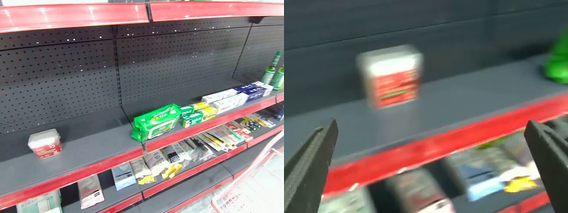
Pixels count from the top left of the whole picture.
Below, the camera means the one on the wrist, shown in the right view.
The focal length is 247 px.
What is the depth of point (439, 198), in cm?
74.5
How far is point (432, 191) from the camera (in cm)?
76.5
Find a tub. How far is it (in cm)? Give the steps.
Pixel: (391, 75)
Edges: (388, 48), (399, 103)
Size in the image = sqrt((399 - 388)^2 + (103 - 48)^2) = 56 px
Physical size: about 9.7 cm
Depth = focal length * physical size / size in the image = 247 * 9.7 / 56 = 42.8 cm
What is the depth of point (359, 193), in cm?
69.6
